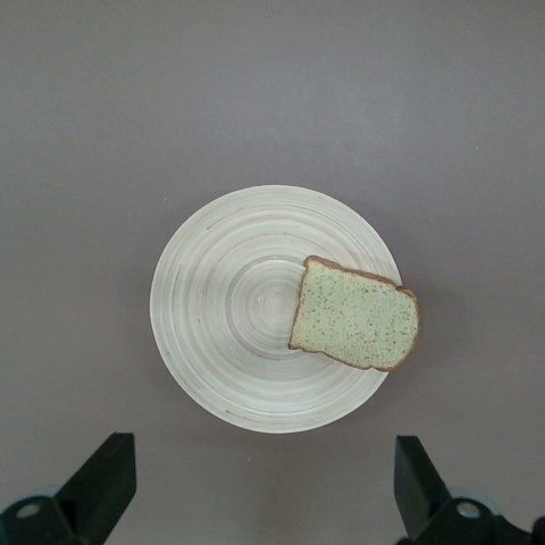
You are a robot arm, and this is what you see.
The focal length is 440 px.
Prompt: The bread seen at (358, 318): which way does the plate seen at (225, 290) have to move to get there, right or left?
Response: right

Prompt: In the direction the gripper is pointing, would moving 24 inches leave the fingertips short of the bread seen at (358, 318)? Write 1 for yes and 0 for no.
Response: 0

